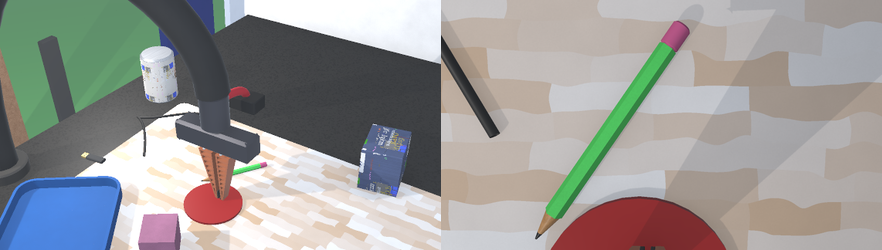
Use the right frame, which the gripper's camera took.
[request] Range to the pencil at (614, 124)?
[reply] I'd estimate 13.8 cm.
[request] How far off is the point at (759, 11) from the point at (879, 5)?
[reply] It comes to 6.1 cm.
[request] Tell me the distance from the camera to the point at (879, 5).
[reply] Estimated at 14.6 cm.
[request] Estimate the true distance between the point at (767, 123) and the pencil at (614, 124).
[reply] About 7.8 cm.
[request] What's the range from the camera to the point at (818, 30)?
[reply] I'd estimate 14.6 cm.
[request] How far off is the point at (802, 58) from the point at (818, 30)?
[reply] approx 1.6 cm
